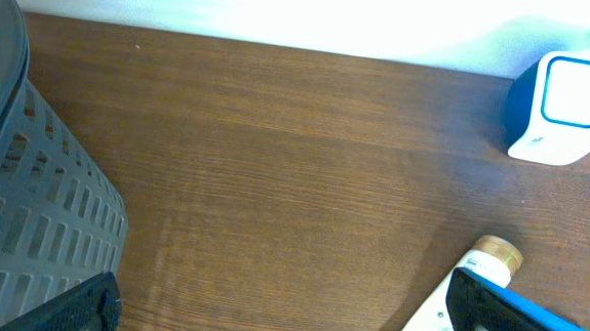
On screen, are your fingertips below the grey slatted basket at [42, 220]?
yes
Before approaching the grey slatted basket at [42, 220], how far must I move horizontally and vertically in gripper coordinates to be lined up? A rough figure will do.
16 cm to the left, 6 cm down
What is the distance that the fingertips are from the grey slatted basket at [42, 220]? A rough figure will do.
roughly 21 cm
